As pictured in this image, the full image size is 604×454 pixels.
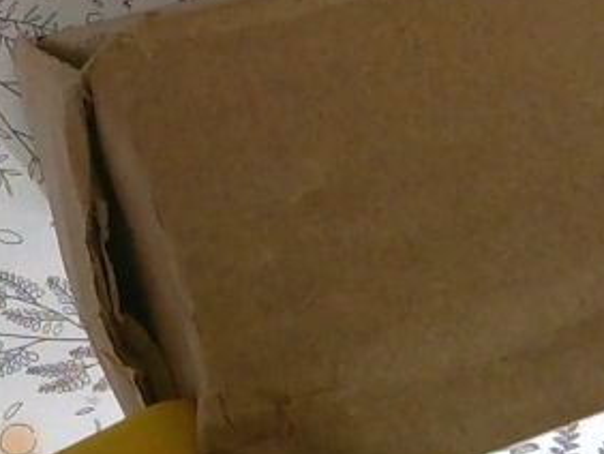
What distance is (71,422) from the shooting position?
252 mm

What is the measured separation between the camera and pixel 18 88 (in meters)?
0.229

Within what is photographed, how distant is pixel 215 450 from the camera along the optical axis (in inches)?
3.10

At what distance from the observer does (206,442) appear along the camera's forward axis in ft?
0.261

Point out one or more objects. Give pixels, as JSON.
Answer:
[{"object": "box", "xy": [482, 165]}]

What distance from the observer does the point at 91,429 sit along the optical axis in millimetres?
254

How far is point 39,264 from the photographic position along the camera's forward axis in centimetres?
24.0

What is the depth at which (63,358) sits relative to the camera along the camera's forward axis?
24.7cm
